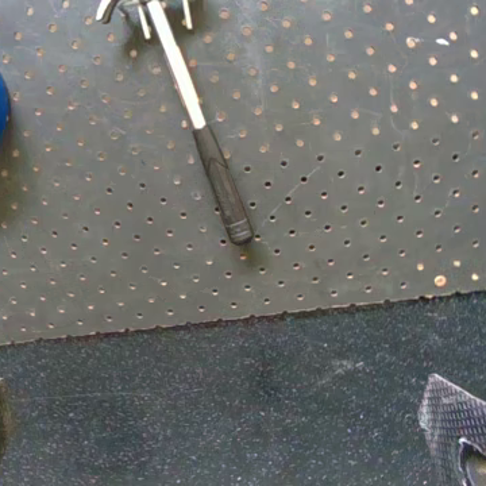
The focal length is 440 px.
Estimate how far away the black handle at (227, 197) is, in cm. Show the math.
Real size ≈ 8.8 cm
Edges: (202, 127), (244, 244)
Apparent size = √((244 - 202)² + (244 - 127)²) = 124 px
Distance from the camera = focal length × real size / apparent size = 440 × 8.8 / 124 = 31.2 cm
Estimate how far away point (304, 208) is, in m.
0.319
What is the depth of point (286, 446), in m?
0.253
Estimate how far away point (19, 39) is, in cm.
30.1
